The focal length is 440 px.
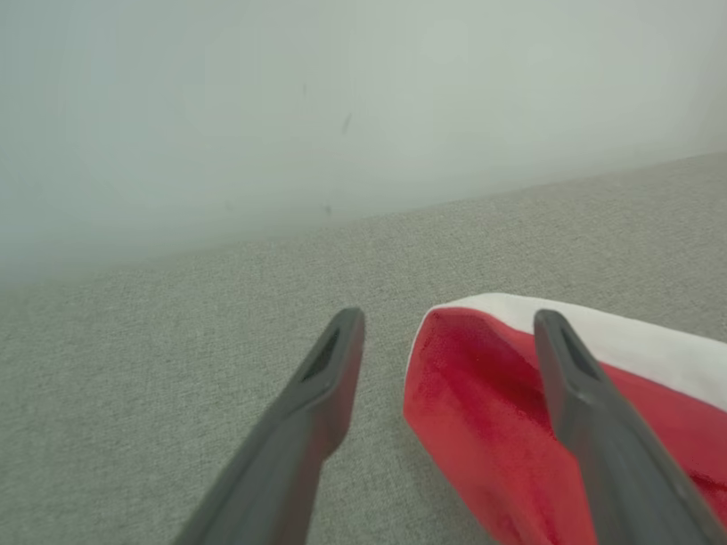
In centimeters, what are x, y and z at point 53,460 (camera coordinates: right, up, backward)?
(-11.5, -7.0, -17.0)

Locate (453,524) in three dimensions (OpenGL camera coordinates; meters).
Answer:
(0.031, -0.090, -0.143)

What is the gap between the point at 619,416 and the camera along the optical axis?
0.220 feet

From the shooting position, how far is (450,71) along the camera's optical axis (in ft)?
1.376

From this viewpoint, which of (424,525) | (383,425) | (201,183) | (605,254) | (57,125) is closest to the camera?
(424,525)

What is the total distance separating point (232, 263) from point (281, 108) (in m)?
0.197

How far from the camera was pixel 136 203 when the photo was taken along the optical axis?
0.422 m

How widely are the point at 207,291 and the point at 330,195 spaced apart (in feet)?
0.810

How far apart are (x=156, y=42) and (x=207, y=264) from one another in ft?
0.646

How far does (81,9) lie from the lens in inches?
13.00

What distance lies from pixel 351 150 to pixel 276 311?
26.0 centimetres

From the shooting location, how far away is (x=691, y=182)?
1.108 feet

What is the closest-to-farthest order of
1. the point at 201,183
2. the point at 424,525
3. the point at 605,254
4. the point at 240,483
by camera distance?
the point at 240,483 → the point at 424,525 → the point at 605,254 → the point at 201,183

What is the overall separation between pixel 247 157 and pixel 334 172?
8.2 cm

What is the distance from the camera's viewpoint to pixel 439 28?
0.393 metres

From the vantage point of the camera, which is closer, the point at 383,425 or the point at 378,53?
the point at 383,425

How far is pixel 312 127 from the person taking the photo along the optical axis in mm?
421

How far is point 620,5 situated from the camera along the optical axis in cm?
41.7

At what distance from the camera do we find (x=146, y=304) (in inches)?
9.33

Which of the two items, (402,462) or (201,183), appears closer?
(402,462)

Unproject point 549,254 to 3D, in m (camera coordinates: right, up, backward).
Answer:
(0.117, 0.012, -0.259)

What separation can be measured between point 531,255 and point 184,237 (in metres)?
0.338

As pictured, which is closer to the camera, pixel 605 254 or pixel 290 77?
pixel 605 254
